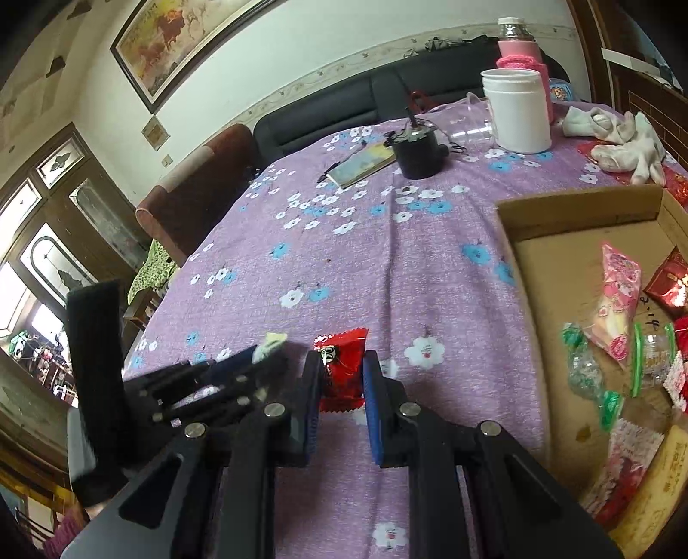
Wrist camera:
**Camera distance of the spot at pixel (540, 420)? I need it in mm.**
100 mm

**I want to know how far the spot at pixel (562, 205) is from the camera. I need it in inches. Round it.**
6 in

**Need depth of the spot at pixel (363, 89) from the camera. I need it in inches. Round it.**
42 in

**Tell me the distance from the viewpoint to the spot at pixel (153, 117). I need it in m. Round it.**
1.51 m

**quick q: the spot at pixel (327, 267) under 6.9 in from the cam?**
no

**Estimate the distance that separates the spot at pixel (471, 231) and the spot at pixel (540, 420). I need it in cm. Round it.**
16 cm

